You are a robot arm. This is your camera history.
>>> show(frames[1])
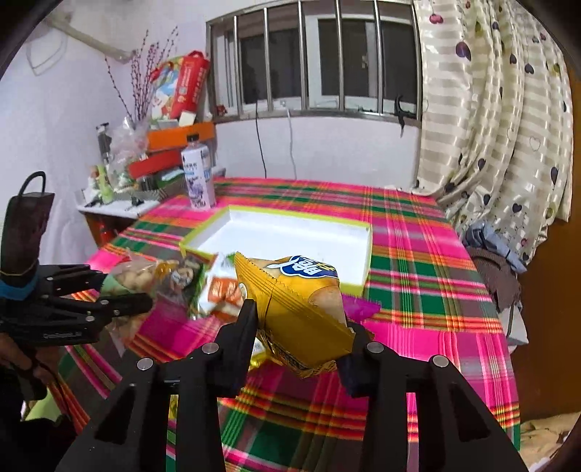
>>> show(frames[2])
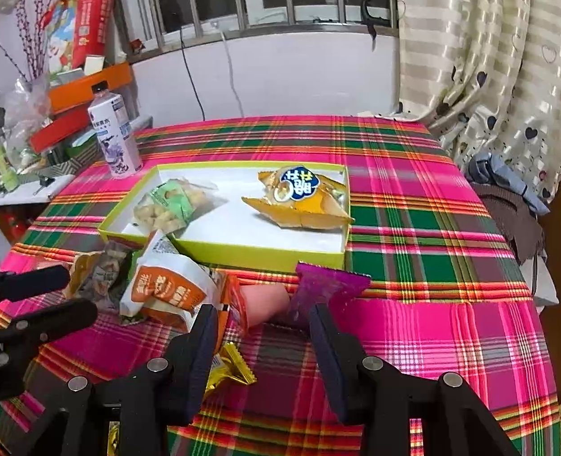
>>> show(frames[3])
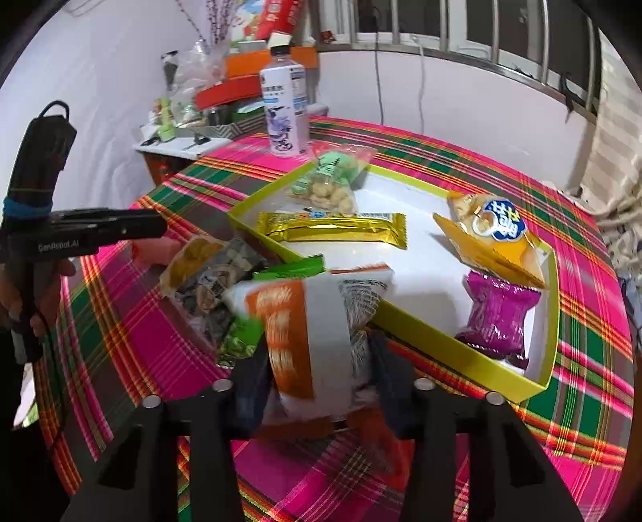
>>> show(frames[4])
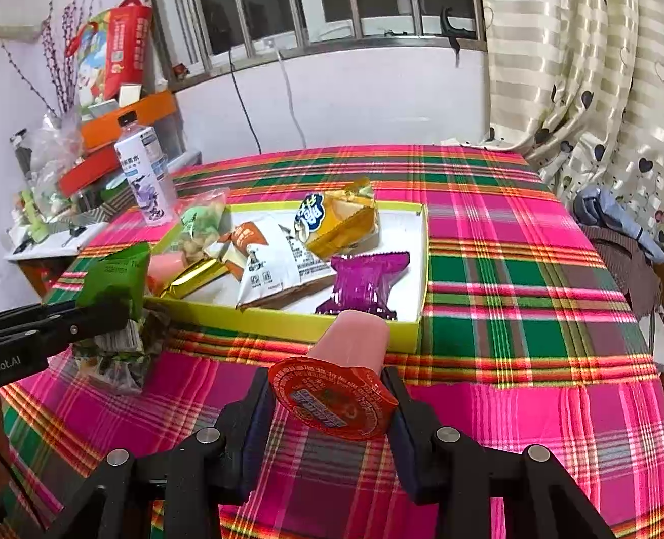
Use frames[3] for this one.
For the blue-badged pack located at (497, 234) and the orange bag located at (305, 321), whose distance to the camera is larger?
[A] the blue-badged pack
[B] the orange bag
A
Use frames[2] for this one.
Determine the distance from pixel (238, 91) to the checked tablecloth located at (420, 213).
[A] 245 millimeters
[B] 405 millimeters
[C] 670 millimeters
C
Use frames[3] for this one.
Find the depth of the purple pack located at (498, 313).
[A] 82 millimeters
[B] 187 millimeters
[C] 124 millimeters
C
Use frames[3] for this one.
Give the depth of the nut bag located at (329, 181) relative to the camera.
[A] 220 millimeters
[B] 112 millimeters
A
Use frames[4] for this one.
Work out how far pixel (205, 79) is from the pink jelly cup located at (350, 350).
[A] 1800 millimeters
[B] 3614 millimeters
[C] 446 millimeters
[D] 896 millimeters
D
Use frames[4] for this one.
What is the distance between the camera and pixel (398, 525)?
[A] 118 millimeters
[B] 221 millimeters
A
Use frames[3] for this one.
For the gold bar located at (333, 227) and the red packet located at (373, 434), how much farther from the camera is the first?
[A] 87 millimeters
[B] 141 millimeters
A
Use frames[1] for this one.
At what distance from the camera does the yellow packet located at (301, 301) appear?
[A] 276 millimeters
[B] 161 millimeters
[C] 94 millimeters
C
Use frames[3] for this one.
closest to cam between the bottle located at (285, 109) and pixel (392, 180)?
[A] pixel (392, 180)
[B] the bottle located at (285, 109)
A
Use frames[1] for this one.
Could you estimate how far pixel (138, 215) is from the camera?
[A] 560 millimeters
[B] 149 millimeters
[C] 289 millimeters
A
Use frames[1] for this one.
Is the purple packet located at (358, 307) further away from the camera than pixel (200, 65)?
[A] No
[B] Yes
A
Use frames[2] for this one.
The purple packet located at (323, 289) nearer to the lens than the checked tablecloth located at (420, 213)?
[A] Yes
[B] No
A
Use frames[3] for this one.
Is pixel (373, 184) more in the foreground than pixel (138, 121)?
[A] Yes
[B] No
A
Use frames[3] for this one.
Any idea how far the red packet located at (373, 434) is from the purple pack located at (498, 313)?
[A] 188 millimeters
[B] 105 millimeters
B
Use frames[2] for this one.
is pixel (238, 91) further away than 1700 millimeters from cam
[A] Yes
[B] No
B
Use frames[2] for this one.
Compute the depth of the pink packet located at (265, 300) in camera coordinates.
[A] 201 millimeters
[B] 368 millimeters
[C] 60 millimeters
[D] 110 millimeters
A
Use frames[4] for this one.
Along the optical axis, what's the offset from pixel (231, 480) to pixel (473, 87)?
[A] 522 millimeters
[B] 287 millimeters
A
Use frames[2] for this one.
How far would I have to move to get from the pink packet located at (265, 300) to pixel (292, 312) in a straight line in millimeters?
22 millimeters.
